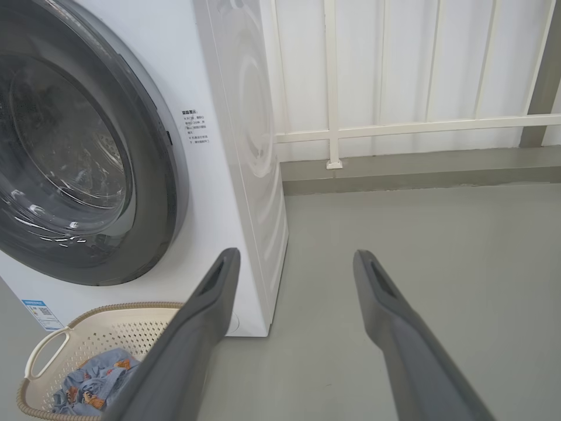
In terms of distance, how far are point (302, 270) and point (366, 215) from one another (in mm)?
351

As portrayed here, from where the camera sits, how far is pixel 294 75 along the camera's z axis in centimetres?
116.7

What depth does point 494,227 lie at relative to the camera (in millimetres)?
857

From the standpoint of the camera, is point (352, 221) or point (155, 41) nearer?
point (155, 41)

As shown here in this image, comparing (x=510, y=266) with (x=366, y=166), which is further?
(x=366, y=166)

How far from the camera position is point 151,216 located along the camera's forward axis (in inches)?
17.35

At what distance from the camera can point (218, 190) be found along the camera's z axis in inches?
17.38

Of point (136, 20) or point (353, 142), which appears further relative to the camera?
point (353, 142)

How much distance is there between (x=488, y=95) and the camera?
1.097 metres

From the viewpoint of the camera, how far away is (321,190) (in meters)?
1.218

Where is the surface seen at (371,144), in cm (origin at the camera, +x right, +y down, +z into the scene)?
(41.6, -30.5, 132.0)

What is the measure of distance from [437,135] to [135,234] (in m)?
1.279

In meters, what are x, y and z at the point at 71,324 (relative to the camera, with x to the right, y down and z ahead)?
(-0.407, 0.223, 0.560)

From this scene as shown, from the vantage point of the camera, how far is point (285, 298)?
72.6 cm

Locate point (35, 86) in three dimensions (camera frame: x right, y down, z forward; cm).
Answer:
(-38.2, -19.4, 44.1)

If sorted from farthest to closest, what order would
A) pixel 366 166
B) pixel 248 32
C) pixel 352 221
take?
pixel 366 166 → pixel 352 221 → pixel 248 32

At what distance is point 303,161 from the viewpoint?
4.455 ft

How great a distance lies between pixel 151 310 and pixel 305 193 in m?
0.791

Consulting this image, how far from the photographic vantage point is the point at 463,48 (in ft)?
3.374

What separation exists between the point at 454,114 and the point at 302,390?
45.50 inches

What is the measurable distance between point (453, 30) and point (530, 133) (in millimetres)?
568

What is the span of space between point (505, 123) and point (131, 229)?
1362 millimetres

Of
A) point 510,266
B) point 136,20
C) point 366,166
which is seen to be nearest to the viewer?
point 136,20
